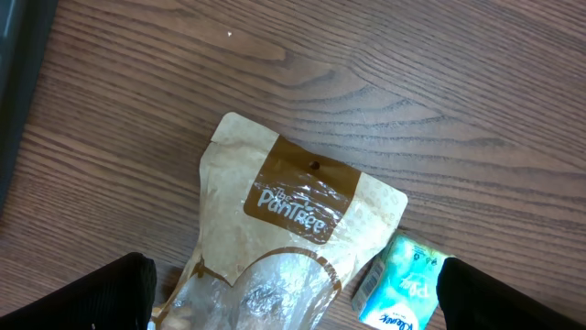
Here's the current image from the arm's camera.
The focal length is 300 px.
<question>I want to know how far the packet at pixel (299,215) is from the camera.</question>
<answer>22 cm</answer>
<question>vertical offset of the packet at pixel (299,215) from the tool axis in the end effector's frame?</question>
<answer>down 6 cm</answer>
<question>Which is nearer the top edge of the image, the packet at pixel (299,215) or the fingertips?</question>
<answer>the packet at pixel (299,215)</answer>
